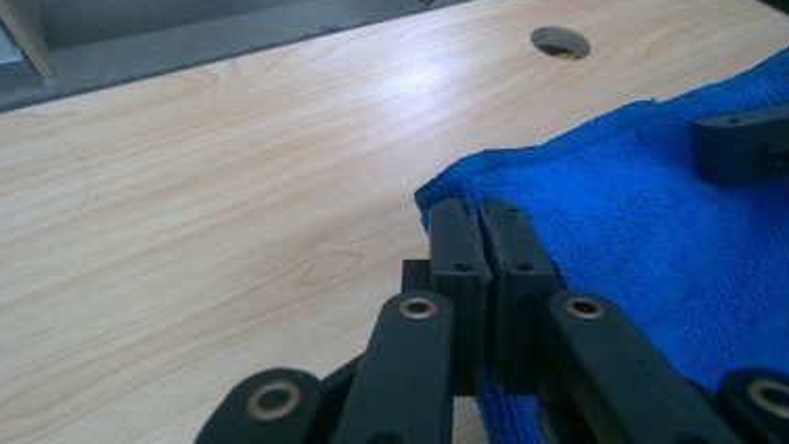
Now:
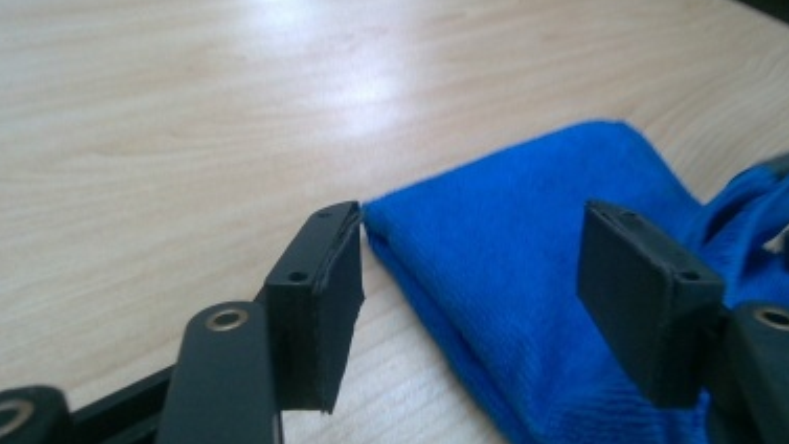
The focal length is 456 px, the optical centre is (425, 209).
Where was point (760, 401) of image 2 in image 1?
on the gripper
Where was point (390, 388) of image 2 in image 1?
out of view
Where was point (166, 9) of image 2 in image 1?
[266, 175]
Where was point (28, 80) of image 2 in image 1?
[129, 322]
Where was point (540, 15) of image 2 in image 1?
hidden
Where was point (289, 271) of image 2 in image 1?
on the gripper
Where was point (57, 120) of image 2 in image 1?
[165, 393]
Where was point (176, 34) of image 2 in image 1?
[282, 220]
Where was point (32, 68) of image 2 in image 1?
[132, 298]
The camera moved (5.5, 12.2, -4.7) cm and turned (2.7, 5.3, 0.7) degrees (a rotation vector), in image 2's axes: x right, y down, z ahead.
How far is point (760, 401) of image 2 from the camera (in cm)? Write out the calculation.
Match in image 1: it moves with the camera, so can't triangulate
Depth ~ 5.4 cm
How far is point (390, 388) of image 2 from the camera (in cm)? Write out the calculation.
Match in image 1: out of view, so can't triangulate
Depth ~ 15.0 cm
